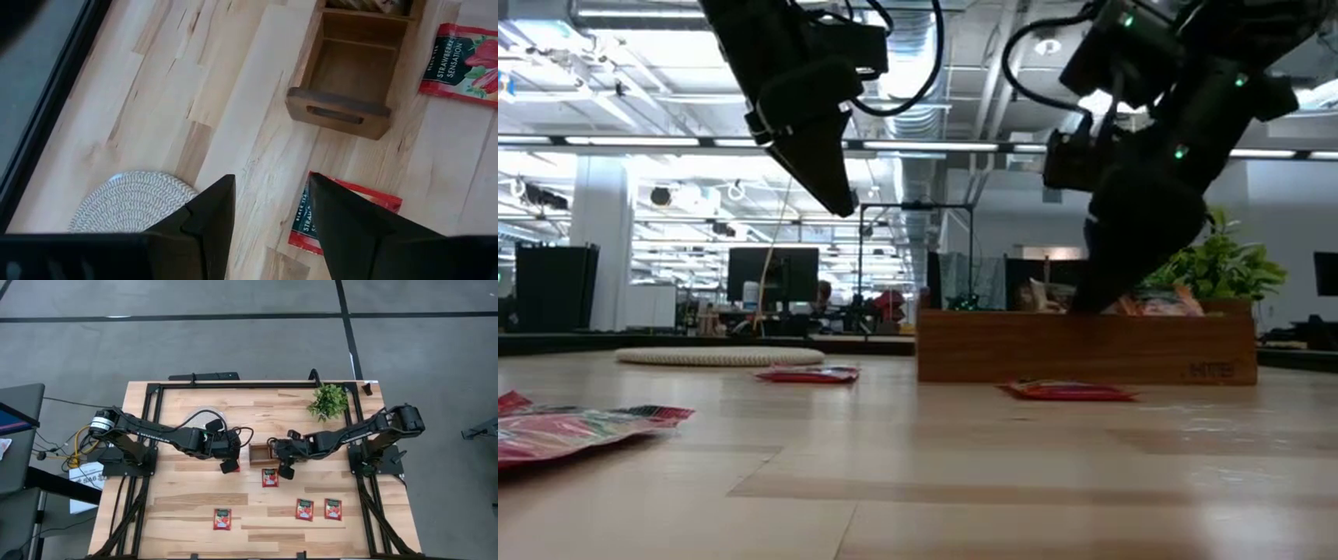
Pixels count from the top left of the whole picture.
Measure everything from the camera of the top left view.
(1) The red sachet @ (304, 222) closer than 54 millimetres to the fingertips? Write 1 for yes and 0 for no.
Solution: 0
